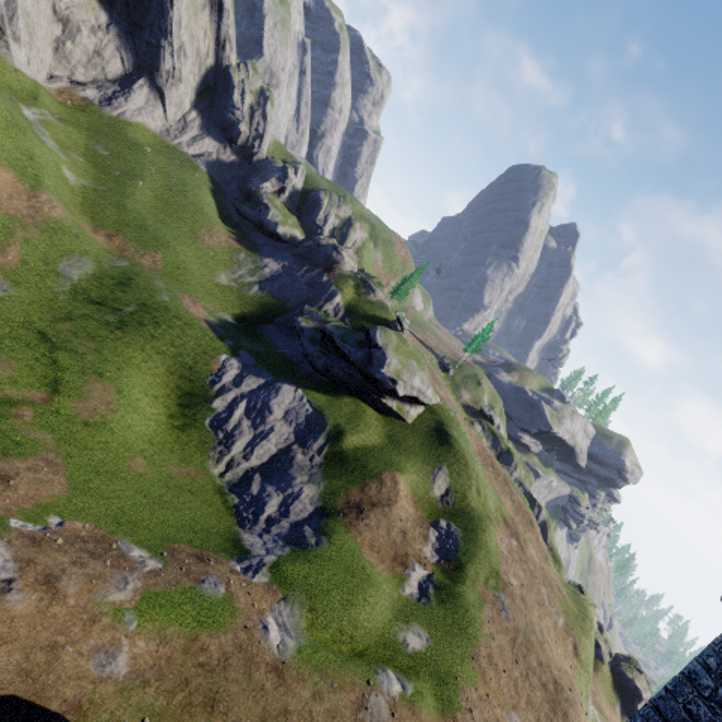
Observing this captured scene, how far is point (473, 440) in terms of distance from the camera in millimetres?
59204

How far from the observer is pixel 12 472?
2557cm

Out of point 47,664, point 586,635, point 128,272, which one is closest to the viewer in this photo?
point 47,664

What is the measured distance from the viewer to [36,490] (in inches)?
994

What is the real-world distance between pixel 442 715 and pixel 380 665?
4056 millimetres

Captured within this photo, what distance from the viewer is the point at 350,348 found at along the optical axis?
163 ft

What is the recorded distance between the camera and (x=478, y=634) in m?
31.6

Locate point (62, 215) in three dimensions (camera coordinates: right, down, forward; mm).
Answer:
(-27245, -13088, 47875)

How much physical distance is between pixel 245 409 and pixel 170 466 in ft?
30.1

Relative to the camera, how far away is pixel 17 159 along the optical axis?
47313mm

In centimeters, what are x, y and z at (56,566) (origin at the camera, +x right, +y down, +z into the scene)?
(-1217, 836, 1963)

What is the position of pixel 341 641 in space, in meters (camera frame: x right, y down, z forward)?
(-1.06, 15.96, 26.05)

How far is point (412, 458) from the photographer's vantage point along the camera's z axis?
46.2m

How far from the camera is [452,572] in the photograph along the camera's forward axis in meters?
36.7

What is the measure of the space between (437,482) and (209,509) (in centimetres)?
2176

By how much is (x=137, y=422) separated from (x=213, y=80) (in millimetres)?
60819

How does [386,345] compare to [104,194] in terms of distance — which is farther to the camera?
[104,194]

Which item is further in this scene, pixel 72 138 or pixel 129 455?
pixel 72 138

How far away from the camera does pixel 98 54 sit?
68.5 meters

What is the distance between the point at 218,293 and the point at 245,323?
16.0ft

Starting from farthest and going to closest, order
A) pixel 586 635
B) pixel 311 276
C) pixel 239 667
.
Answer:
pixel 311 276
pixel 586 635
pixel 239 667

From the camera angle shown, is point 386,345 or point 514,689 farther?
point 386,345

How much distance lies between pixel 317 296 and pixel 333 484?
30.1 m
